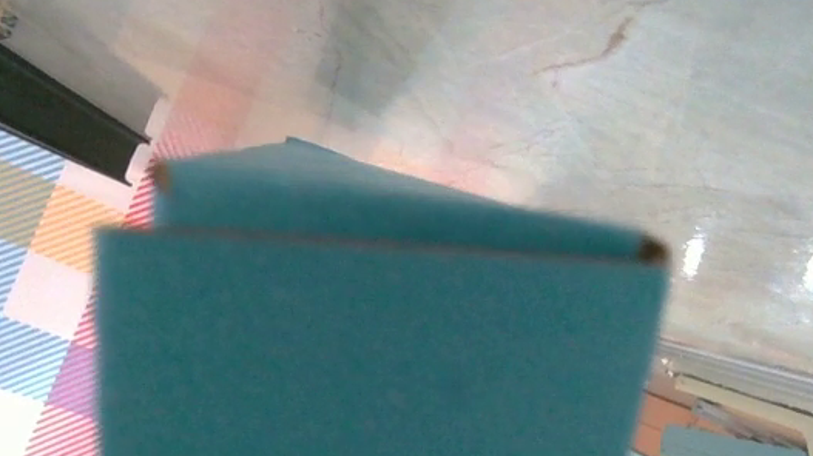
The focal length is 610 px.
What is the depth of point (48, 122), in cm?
42.7
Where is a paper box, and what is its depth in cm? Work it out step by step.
Pixel: (371, 449)
Edge pixels: (99, 409), (637, 409)
Apparent span = 637 - 99 = 538 px
Real span ≈ 4.2 cm
Depth = focal length · real span / apparent span = 610 · 4.2 / 538 = 4.8 cm
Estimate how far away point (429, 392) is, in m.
0.046
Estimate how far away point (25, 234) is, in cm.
73.3
